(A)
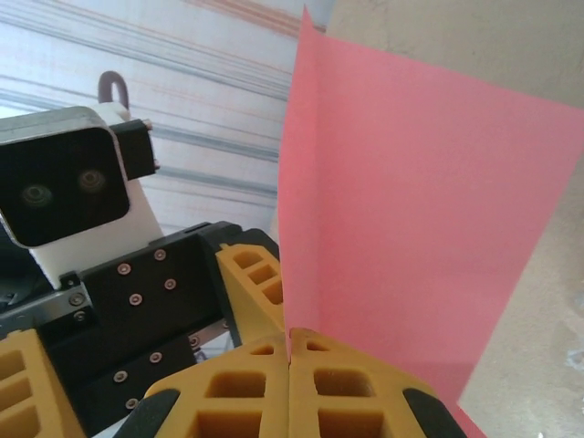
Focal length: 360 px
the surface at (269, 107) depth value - 638mm.
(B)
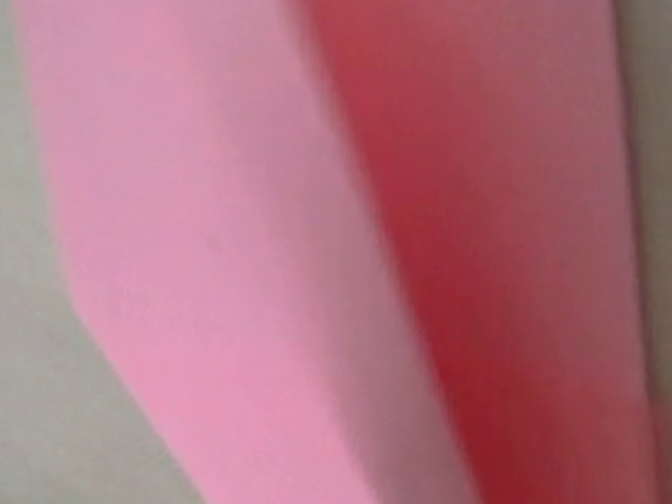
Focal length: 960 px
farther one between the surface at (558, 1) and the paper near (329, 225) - The paper near (329, 225).
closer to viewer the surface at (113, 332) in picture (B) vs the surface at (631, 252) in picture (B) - The surface at (631, 252) in picture (B).
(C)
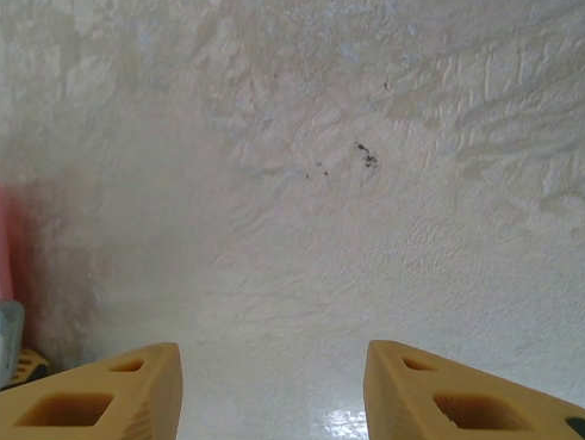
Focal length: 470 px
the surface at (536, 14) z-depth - 127mm.
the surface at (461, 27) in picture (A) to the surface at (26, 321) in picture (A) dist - 358mm.
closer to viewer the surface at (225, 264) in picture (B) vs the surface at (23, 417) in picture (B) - The surface at (225, 264) in picture (B).
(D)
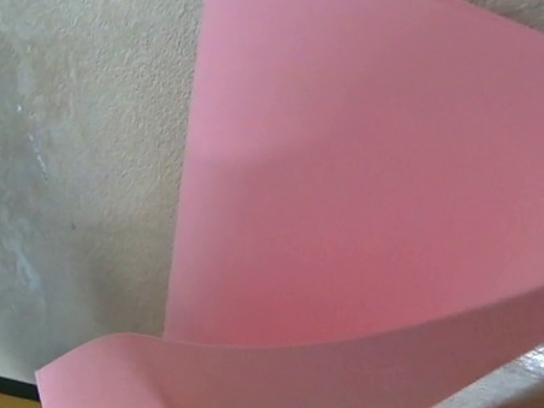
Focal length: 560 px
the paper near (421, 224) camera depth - 76mm.
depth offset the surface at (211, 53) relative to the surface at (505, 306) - 22mm.
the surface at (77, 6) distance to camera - 115mm.
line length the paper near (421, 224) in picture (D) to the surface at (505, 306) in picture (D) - 16mm.
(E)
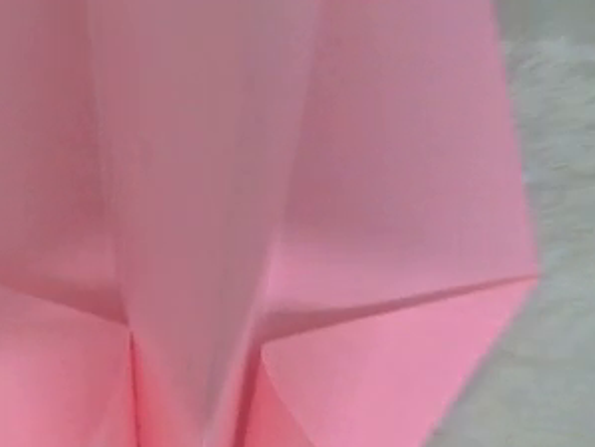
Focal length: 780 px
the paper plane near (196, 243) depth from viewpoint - 142mm.
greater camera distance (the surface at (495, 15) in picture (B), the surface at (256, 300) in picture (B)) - The surface at (256, 300) in picture (B).
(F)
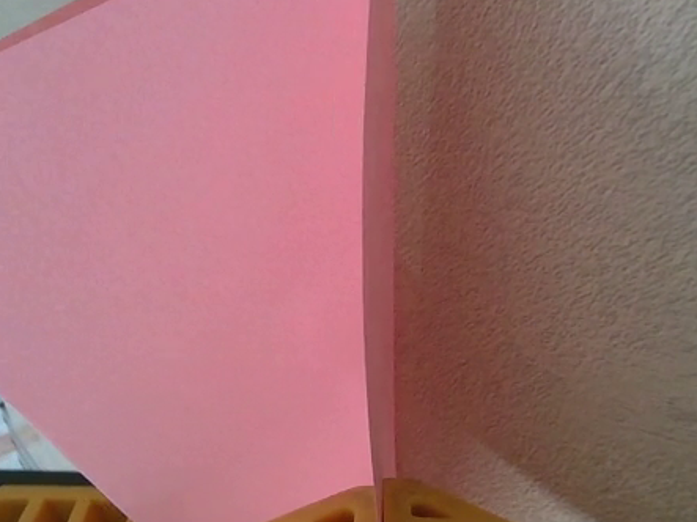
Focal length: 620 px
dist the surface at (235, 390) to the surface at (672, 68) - 98mm.
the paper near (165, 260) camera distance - 132mm.
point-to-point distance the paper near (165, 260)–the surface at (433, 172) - 66mm.
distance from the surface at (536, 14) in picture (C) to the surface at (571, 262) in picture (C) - 69mm.
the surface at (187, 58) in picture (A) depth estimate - 570mm.
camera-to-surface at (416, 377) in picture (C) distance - 77mm.
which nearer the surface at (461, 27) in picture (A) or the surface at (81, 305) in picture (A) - The surface at (81, 305) in picture (A).
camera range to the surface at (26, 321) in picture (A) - 129mm.
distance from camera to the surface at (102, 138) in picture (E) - 152mm.
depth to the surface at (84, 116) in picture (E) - 152mm.
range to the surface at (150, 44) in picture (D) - 105mm.
